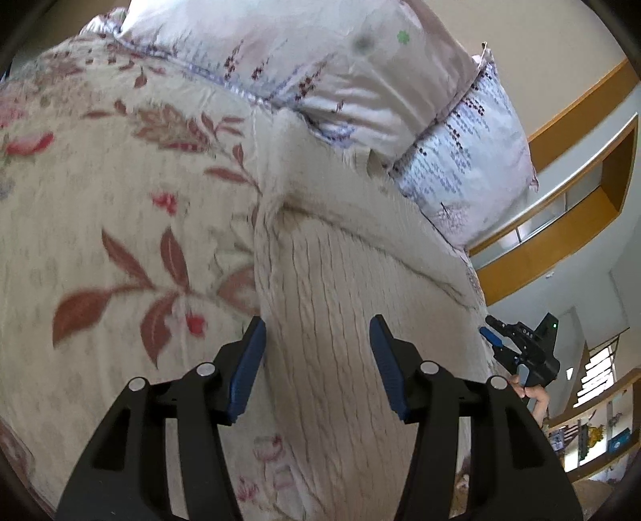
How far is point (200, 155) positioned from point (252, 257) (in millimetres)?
96

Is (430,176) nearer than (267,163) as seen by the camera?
No

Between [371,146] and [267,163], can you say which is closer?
[267,163]

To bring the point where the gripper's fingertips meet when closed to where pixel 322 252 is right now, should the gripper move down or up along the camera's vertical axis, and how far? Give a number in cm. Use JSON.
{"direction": "up", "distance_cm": 4.3}

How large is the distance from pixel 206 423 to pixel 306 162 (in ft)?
0.833

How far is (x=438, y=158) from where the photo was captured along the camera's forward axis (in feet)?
1.402

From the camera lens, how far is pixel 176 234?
0.403ft

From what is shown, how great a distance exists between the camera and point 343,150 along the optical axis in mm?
341

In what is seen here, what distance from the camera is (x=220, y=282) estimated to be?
0.431ft

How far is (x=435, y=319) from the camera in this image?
293 millimetres

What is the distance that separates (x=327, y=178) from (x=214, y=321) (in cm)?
20.9

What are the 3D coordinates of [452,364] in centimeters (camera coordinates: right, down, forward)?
(17.4, 13.3, 26.8)

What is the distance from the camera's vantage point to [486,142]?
39.6cm

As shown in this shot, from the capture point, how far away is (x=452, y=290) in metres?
0.408

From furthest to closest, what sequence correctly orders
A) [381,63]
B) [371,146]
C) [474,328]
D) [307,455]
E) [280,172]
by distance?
[474,328] → [371,146] → [381,63] → [280,172] → [307,455]

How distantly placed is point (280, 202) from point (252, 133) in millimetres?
112

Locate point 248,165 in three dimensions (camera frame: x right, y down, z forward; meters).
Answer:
(-0.063, -0.087, 0.202)

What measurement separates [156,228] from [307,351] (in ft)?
0.371

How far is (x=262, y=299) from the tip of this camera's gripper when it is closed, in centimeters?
3.7

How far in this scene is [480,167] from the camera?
1.426 feet

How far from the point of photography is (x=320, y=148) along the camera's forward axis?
30.6 cm

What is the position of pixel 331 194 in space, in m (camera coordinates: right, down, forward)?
(0.013, -0.073, 0.256)

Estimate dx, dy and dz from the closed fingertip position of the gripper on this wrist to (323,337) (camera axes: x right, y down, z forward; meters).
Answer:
(0.003, 0.013, 0.022)

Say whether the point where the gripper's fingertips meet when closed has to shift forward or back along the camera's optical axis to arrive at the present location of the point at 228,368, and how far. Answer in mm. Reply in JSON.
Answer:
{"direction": "back", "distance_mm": 53}

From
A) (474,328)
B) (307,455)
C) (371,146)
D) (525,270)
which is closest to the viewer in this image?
(307,455)

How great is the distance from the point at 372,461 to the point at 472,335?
1.205 ft

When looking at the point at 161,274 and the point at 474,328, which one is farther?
the point at 474,328
